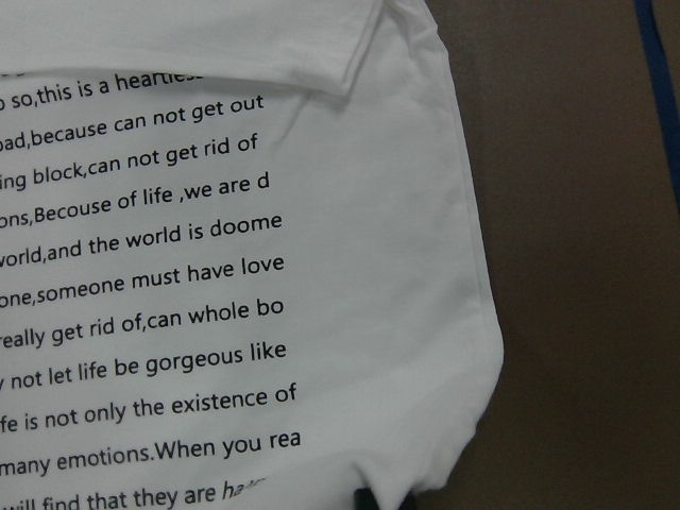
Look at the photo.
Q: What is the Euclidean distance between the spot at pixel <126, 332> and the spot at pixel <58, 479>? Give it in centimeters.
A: 8.2 centimetres
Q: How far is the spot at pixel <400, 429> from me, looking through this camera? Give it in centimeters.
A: 23.6 centimetres
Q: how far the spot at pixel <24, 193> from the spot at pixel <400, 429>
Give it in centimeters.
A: 23.9 centimetres
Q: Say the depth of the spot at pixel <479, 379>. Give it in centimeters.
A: 23.9 centimetres
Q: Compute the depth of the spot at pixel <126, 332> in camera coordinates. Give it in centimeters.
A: 25.6 centimetres
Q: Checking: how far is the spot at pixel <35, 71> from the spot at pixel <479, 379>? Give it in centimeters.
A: 30.0 centimetres
